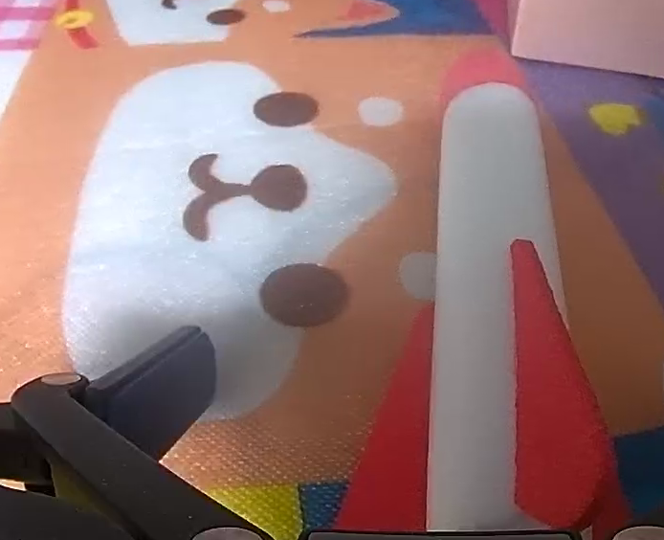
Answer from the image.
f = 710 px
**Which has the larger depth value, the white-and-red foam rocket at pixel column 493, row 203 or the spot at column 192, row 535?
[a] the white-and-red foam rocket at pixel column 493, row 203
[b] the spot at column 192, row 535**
[a] the white-and-red foam rocket at pixel column 493, row 203

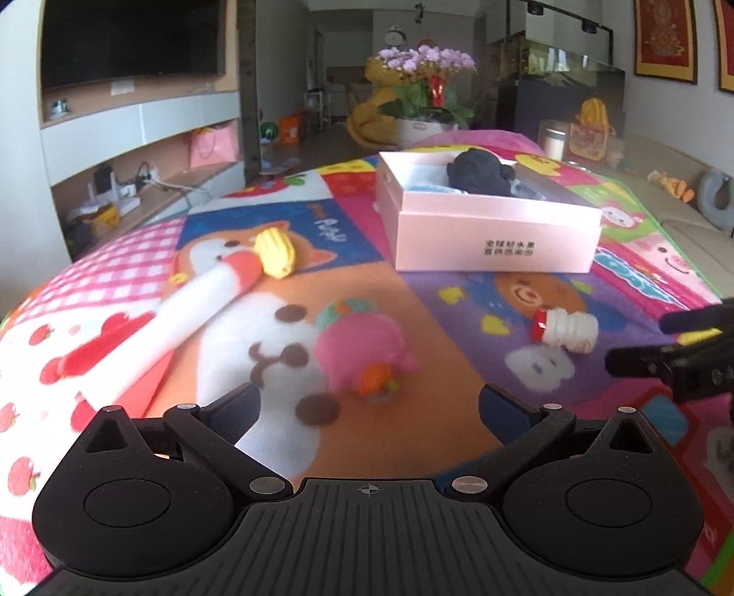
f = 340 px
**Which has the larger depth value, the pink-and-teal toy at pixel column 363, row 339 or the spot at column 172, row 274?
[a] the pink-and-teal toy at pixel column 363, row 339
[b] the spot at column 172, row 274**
[b] the spot at column 172, row 274

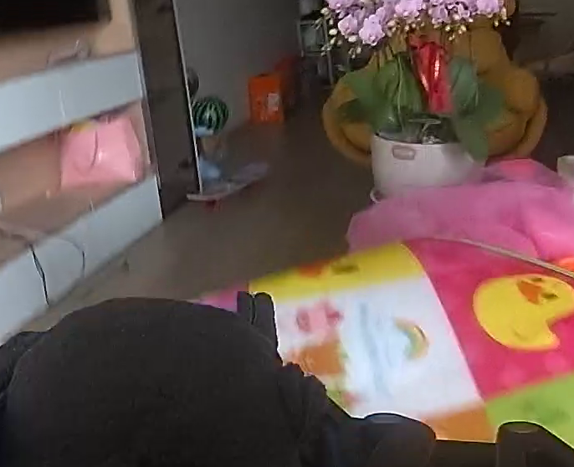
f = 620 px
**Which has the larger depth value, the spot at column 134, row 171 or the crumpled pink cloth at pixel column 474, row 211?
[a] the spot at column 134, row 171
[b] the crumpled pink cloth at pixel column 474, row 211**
[a] the spot at column 134, row 171

